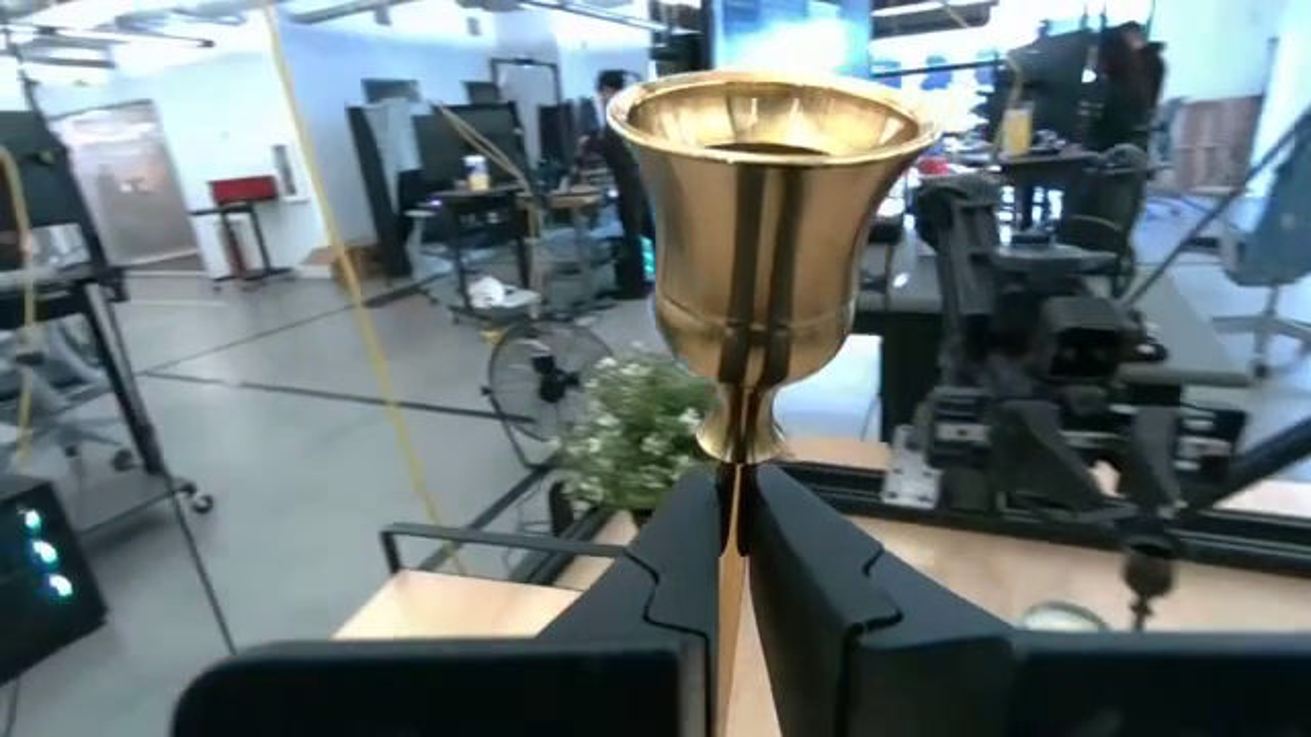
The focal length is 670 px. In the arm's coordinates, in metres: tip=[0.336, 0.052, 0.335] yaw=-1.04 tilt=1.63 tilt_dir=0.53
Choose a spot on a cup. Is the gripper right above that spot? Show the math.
Cup: at (763, 185)
Where the gripper would land: (721, 491)
Error right in the picture ≈ 0.005 m
Error up in the picture ≈ -0.024 m, ignoring height (the point only appears above the landing spot because of the viewpoint)
Picture right, in the arm's axes = (cos(yaw), sin(yaw)) = (cos(-1.04), sin(-1.04)) = (0.506, -0.862)
Picture up, in the arm's axes = (-sin(yaw), cos(yaw)) = (0.862, 0.506)
Move = error right × picture right + error up × picture up = 0.005 × (0.506, -0.862) + (-0.024) × (0.862, 0.506) = (-0.018, -0.016) m
Goal = tip + move = (0.336, 0.052) + (-0.018, -0.016) = (0.318, 0.036) m
Distance to move = √((-0.018)² + (-0.016)²) = 0.024 m
Lined up (within 0.02 m)? 0.024 ≥ 0.02, so no
